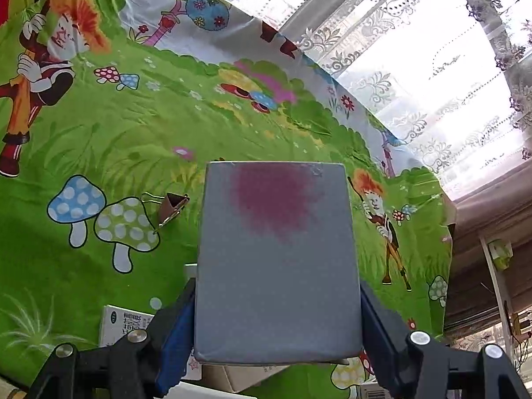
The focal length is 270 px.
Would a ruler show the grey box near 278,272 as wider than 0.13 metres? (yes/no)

No

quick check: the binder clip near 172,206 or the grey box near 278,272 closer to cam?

The grey box

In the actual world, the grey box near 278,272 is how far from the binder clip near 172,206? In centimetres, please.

Approximately 13.9 centimetres

